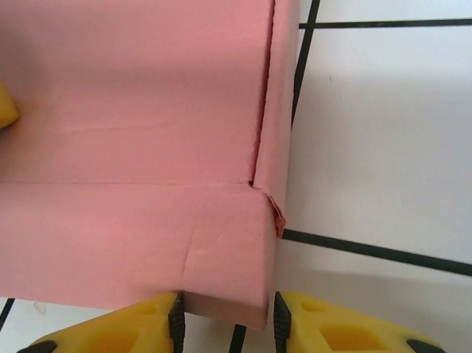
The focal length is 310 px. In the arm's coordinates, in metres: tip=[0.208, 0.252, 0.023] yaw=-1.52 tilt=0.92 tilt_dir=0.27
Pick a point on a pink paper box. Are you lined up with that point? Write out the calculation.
Pink paper box: pixel (132, 188)
Spot straight below the gripper: (230, 309)
Offset right in the picture ~ -0.028 m
Offset up in the picture ~ 0.036 m
Picture right, in the arm's axes = (cos(yaw), sin(yaw)) = (cos(-1.52), sin(-1.52)) = (0.051, -0.999)
Picture up, in the arm's axes = (-sin(yaw), cos(yaw)) = (0.999, 0.051)
Move = offset right * picture right + offset up * picture up = -0.028 * (0.051, -0.999) + 0.036 * (0.999, 0.051) = (0.035, 0.030) m
Goal = tip + move = (0.208, 0.252) + (0.035, 0.030) = (0.243, 0.282) m
Distance to move = sqrt(0.035**2 + 0.030**2) = 0.046 m
Lined up (within 0.02 m)? 0.046 >= 0.02, so no
